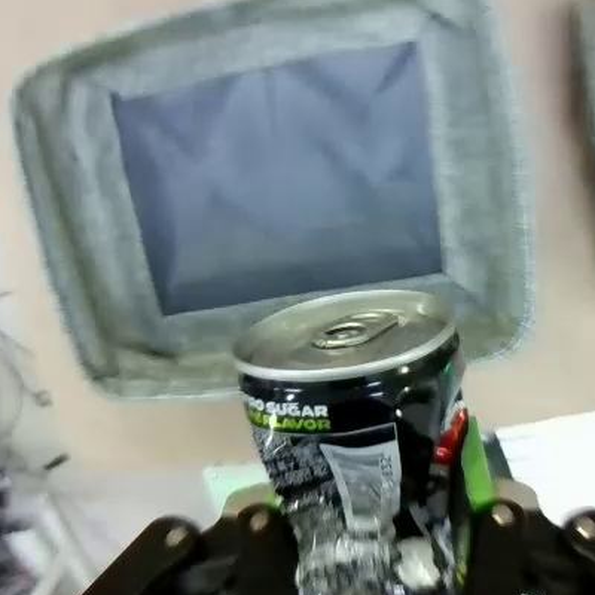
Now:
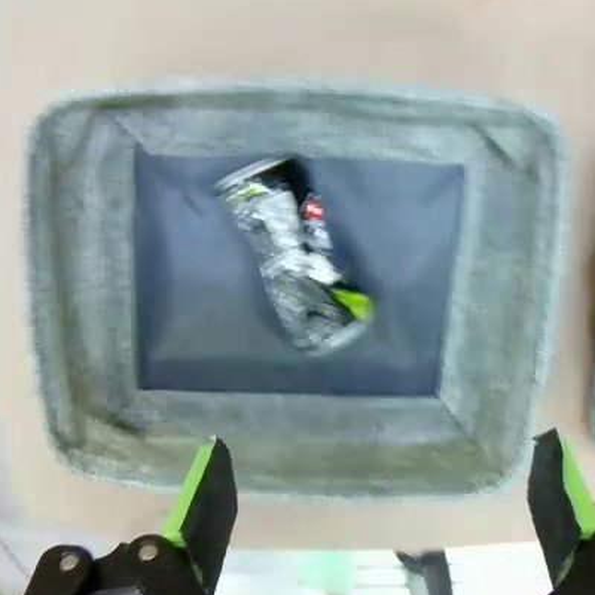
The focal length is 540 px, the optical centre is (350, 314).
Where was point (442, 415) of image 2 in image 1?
[453, 290]
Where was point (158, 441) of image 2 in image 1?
[190, 361]
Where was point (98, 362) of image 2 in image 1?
[122, 298]
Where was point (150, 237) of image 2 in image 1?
[144, 173]
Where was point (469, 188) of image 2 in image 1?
[424, 61]
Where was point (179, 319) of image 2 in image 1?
[184, 242]
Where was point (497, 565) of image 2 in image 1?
[555, 450]
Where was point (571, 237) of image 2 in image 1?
[544, 93]
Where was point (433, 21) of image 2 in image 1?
out of view
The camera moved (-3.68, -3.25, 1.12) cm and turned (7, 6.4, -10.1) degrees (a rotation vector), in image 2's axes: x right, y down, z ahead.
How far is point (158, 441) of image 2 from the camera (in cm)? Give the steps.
Match in image 1: (190, 361)
Lens distortion: too large to triangulate
Depth: about 34.7 cm
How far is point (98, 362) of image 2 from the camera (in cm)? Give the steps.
Match in image 1: (122, 298)
Lens distortion: too large to triangulate
Depth: about 33.9 cm
